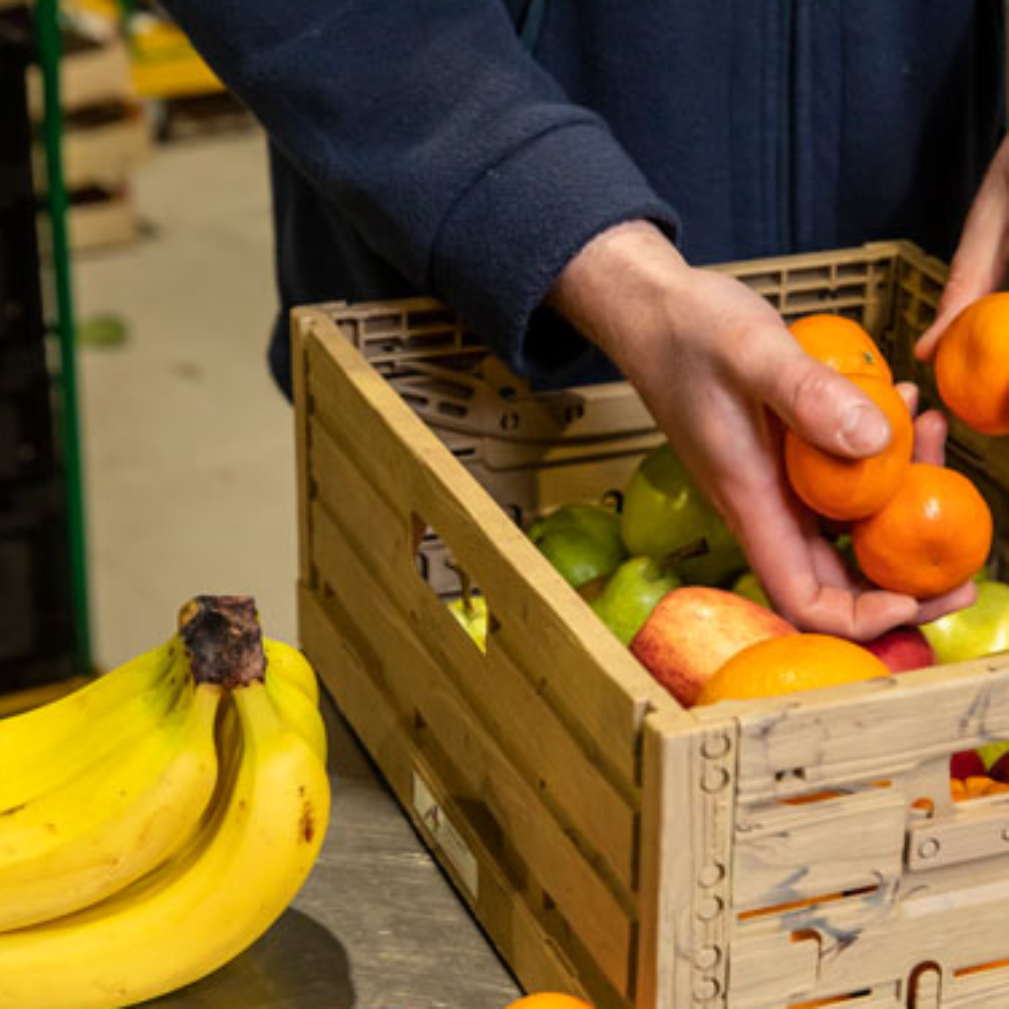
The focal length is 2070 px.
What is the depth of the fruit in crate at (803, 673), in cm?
105.5
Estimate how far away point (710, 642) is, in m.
1.20
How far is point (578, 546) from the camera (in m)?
1.46
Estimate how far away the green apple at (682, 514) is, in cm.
139.9
